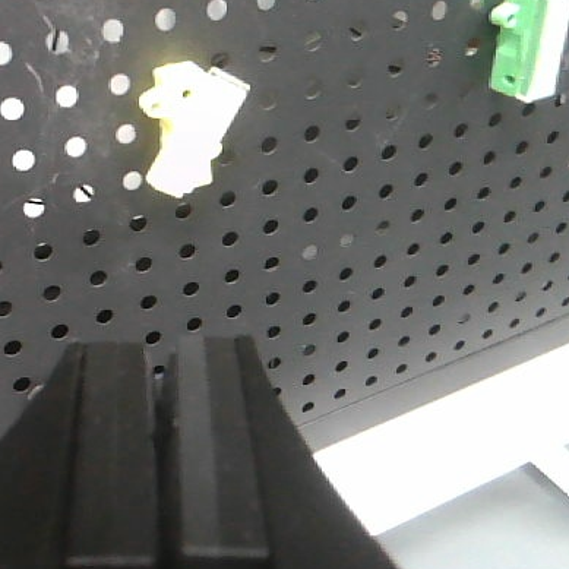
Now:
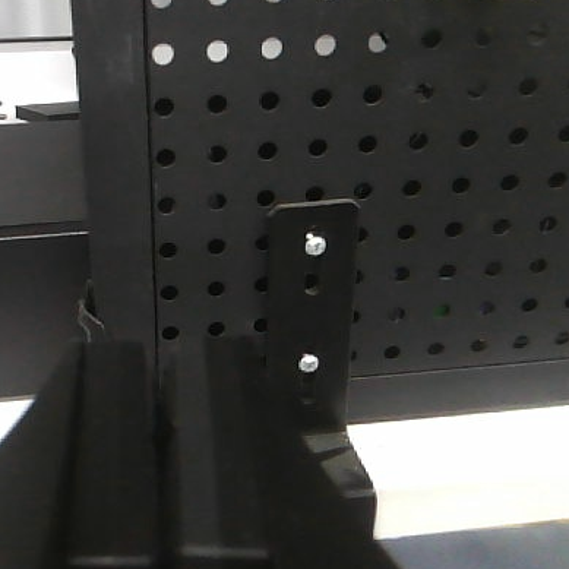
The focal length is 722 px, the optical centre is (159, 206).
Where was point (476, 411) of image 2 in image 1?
hidden
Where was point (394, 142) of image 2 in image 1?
[128, 310]
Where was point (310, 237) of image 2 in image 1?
hidden
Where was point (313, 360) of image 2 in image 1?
hidden
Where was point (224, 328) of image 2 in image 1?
hidden
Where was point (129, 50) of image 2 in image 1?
out of view
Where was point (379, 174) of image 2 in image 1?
[122, 337]
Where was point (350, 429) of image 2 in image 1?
hidden
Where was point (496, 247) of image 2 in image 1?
hidden
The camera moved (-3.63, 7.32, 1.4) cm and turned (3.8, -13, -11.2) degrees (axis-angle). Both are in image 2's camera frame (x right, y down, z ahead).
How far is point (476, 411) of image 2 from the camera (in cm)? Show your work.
Match in image 1: hidden, so can't triangulate
Estimated depth ≈ 27.3 cm
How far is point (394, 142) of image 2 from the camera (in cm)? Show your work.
Match in image 1: (128, 310)
Lens distortion: small
Without the rotation = (128, 310) rotated by (-3.8, 13, 11.2) degrees = (268, 369)
Shift in y = 369 - 142 = 227 px
Pixels from centre = 369 - 206 = 163 px
Depth = (focal length × move down - pixels from centre × move ahead) / shift = (722 × 7.32 - 163 × 1.4) / 227 = (5285.04 - 228.2) / 227 = 5056.84 / 227 = 22.3 cm
